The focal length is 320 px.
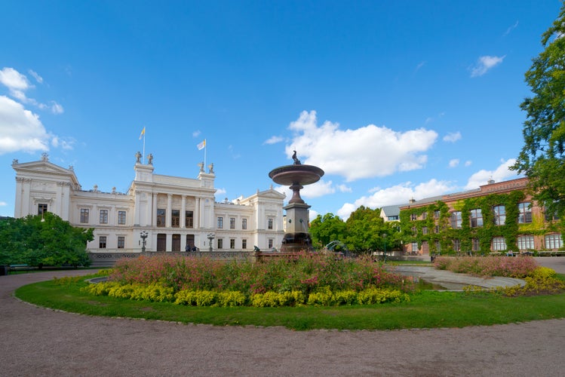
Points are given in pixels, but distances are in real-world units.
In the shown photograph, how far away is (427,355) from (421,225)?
45668mm

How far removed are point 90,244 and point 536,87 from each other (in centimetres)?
5177

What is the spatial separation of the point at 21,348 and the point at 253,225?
172 feet

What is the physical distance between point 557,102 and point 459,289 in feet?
47.1

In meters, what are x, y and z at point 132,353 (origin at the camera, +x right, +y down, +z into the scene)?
(-2.44, 2.67, 5.18)

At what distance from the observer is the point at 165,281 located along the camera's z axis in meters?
10.3

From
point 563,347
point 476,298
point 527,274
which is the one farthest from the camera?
point 527,274

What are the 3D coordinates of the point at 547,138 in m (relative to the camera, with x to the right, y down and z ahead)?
(17.72, -3.36, 21.36)

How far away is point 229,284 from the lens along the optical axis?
31.3 ft

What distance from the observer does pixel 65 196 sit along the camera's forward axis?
4150 cm

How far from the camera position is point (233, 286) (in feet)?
30.6

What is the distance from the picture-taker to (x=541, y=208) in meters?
33.5

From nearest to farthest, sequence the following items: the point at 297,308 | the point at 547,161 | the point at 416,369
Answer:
the point at 416,369
the point at 297,308
the point at 547,161

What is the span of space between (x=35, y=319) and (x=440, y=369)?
8.80 metres

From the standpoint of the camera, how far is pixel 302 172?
15.4 meters

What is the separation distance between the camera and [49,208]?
133 feet

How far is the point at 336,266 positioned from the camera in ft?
33.0

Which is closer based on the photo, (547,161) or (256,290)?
(256,290)

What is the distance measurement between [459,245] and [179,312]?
43.6 metres

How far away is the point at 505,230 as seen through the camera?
3744 cm

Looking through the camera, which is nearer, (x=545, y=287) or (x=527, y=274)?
(x=545, y=287)

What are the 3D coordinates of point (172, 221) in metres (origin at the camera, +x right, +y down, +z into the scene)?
(-17.19, 5.12, 49.81)

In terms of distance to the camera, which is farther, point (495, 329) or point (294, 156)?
point (294, 156)
